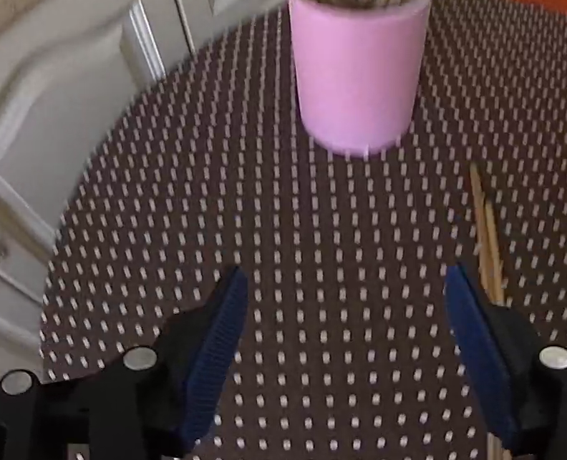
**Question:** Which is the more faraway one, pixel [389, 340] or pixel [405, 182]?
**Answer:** pixel [405, 182]

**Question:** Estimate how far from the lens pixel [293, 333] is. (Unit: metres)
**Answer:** 0.242 m

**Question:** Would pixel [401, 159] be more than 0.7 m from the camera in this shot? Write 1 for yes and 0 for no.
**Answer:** 0

